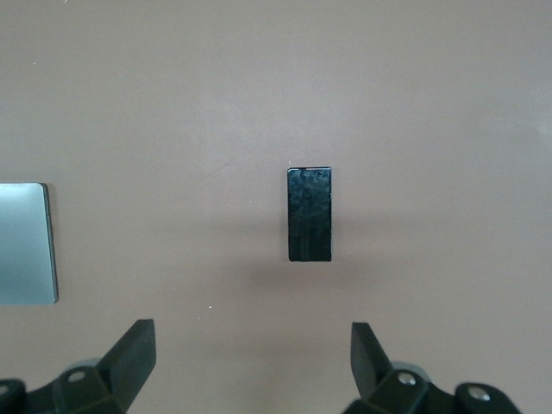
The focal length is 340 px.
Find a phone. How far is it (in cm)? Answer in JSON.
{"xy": [310, 213], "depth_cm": 55.4}
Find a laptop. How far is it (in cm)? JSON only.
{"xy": [27, 242], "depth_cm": 56.0}
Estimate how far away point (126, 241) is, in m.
0.565
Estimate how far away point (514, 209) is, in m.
0.549
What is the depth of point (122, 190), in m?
0.554
